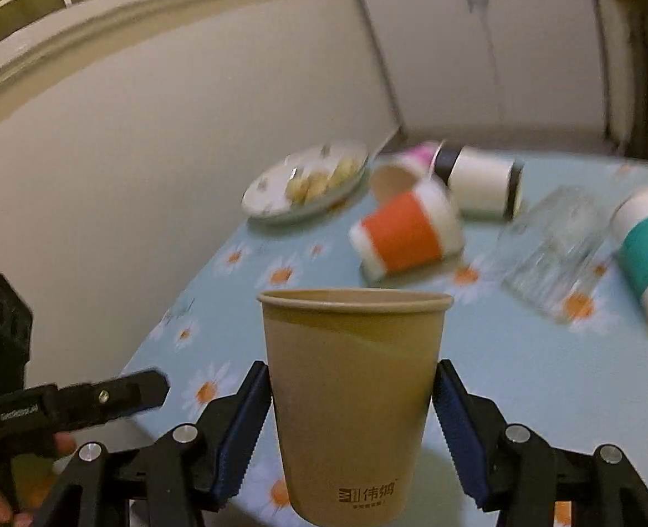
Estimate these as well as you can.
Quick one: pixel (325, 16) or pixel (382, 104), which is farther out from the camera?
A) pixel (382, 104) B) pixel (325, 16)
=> A
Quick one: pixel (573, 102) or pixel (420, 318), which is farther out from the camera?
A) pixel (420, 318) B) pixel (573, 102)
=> B
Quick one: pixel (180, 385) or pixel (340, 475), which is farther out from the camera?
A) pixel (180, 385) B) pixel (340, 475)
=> A
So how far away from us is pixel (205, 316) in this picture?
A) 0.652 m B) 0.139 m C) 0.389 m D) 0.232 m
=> C
